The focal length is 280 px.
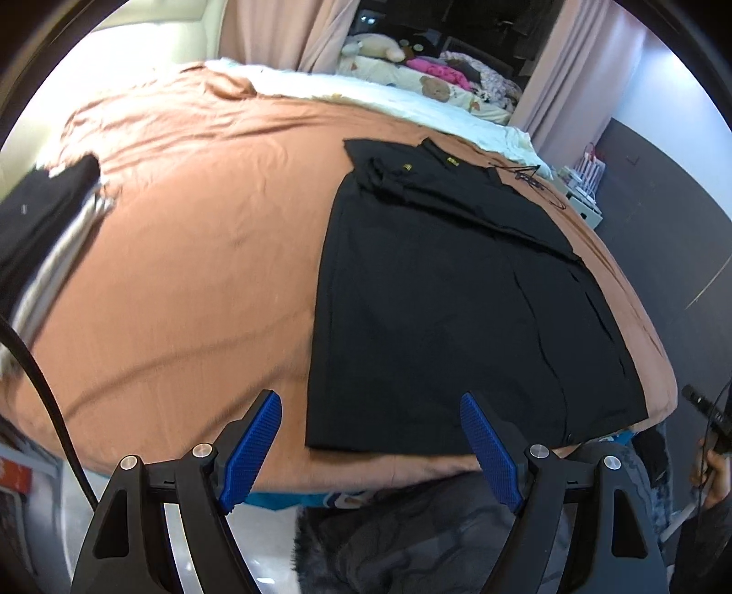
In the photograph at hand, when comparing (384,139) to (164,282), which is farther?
(384,139)

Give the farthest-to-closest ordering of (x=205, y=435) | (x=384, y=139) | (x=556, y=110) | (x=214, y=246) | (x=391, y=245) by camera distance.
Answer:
1. (x=556, y=110)
2. (x=384, y=139)
3. (x=391, y=245)
4. (x=214, y=246)
5. (x=205, y=435)

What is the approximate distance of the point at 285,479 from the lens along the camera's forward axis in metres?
0.167

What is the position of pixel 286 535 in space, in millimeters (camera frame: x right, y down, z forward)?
(-162, 436, 416)

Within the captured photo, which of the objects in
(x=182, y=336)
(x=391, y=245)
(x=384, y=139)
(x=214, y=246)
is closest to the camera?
(x=182, y=336)

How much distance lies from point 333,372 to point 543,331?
27.7cm

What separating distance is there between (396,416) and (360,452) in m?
0.038

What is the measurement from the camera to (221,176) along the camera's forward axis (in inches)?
13.89

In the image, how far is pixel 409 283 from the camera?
293mm

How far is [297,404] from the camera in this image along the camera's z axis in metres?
0.197

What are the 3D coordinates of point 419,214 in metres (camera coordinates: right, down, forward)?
(0.076, -0.151, 0.395)

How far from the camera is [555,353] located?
0.298 metres

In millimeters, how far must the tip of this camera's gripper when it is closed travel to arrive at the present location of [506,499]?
82

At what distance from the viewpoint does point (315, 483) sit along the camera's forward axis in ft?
0.565

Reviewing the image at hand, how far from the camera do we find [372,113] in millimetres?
786

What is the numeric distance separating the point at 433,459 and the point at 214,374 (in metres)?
0.184

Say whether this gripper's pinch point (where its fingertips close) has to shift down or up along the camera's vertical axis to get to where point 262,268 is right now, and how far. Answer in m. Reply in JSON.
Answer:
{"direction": "up", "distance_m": 0.082}

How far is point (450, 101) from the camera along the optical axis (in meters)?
1.266

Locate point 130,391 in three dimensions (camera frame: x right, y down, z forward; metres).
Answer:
(-0.183, 0.058, 0.154)

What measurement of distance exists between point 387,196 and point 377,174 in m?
0.057

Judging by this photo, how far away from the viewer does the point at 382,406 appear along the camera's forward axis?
0.202m

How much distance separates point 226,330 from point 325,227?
18.1 cm

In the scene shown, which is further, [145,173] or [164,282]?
[145,173]

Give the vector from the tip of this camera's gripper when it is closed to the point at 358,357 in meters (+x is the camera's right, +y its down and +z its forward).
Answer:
(-0.007, -0.002, 0.090)

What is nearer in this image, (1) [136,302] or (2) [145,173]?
(1) [136,302]

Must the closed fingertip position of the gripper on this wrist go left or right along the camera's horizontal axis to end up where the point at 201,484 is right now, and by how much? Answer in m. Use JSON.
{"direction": "left", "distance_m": 0.044}

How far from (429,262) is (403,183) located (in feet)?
0.558
